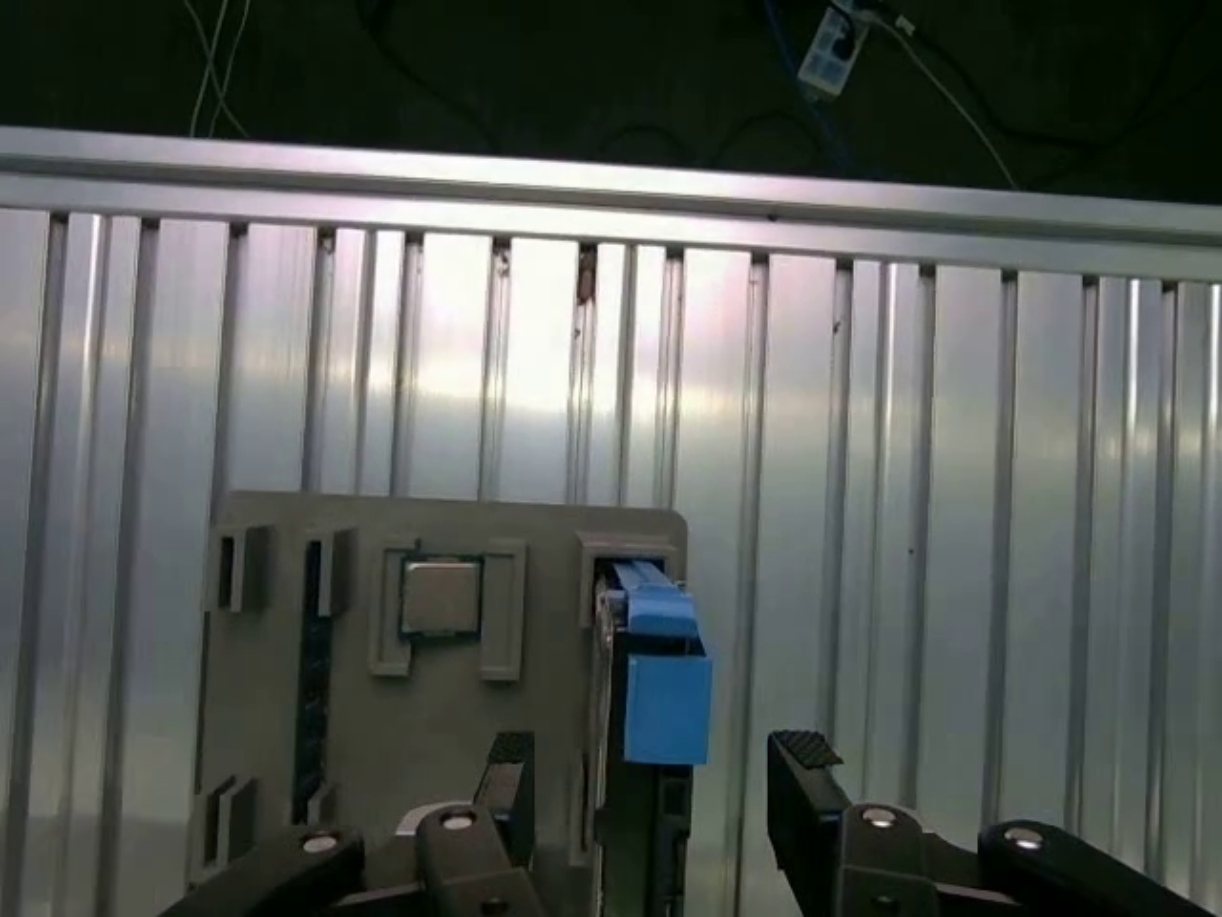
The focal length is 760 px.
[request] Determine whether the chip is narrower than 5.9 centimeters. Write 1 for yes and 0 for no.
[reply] 1
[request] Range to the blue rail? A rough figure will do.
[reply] 18 centimeters
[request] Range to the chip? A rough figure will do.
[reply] 32 centimeters
